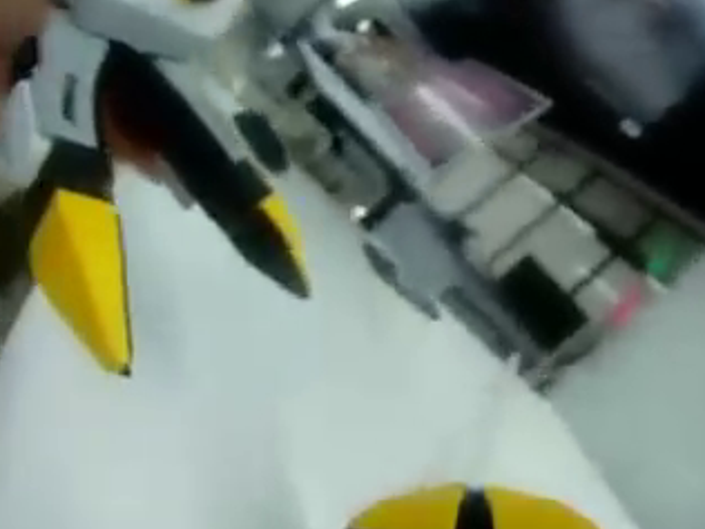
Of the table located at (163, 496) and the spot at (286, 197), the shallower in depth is the table located at (163, 496).
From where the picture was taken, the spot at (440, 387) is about 0.514 m away.
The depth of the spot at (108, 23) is 0.150 m.
